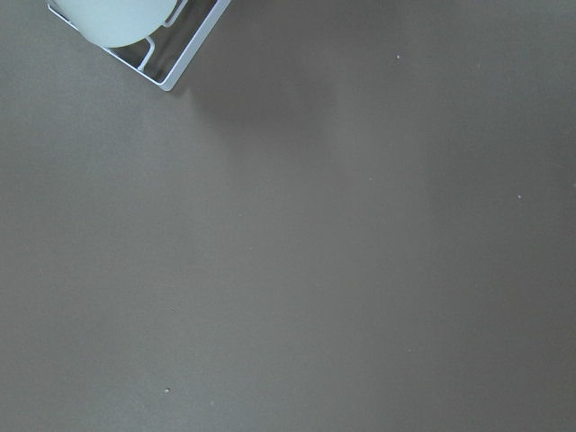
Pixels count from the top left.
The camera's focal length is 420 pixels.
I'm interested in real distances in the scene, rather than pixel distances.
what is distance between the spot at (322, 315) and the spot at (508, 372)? 13.8 centimetres
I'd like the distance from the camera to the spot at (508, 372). 29.9 centimetres
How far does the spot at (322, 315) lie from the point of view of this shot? 32.0 centimetres
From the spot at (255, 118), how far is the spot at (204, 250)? 11.4 centimetres
